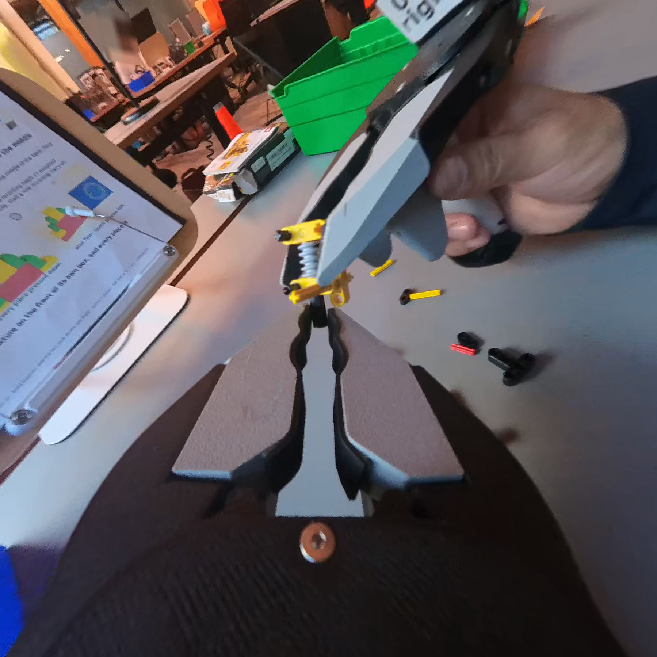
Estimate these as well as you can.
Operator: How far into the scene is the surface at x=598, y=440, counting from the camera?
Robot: That's 15.5 cm.
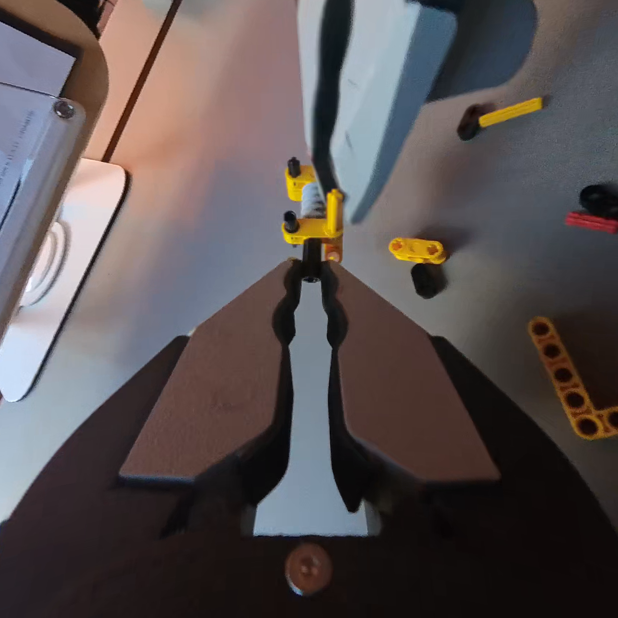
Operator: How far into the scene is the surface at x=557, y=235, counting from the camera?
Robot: That's 14.1 cm.
